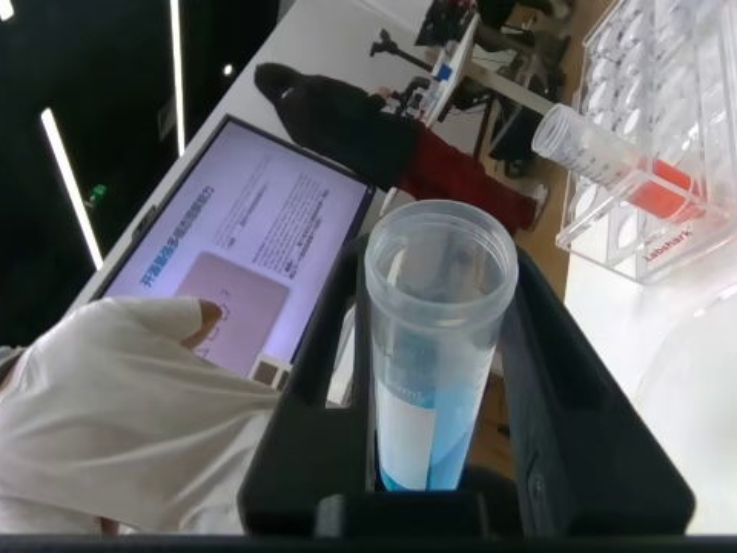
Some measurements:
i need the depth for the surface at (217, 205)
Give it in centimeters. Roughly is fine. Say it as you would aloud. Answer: three hundred eleven centimetres
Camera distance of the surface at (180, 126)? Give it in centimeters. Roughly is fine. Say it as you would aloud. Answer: five hundred forty centimetres
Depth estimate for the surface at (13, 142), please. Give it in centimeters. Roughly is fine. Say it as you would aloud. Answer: three hundred eighty-four centimetres
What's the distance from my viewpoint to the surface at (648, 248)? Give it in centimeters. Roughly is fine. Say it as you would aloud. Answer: thirty centimetres
